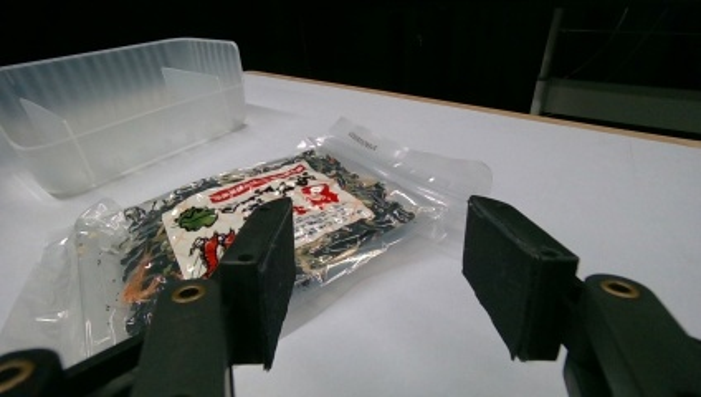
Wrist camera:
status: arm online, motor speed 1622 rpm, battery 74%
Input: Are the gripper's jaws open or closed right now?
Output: The gripper is open, with a clear gap between its two black jaws.
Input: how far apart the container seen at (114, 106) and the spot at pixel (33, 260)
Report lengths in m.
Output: 0.247
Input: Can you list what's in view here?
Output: I can see a clear plastic bag of dark dried contents with a label, a translucent plastic tub, a white table and the black gripper jaws.
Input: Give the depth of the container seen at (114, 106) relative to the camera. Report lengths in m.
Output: 0.427
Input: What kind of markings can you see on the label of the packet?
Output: The pale label has red and black writing along with red and green pictures.
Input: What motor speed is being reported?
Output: 1622 rpm
